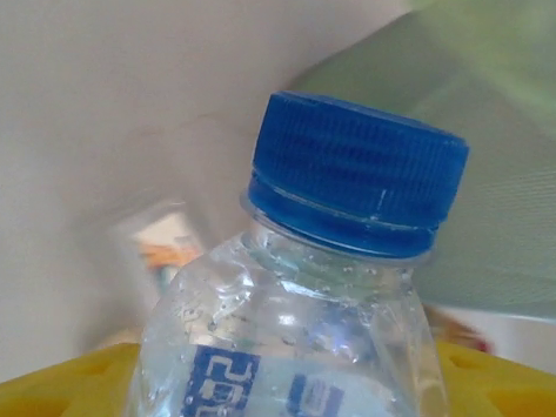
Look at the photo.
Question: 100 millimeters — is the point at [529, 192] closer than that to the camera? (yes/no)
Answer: No.

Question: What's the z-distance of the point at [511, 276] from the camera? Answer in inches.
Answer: Looks like 9.4 inches.

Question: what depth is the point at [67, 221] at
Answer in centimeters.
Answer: Estimated at 26.9 centimeters.

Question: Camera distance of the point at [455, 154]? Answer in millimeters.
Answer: Maybe 74 millimeters.

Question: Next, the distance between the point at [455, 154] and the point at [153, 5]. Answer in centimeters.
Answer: Approximately 30.1 centimeters.

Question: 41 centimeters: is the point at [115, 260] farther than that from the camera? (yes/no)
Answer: No.

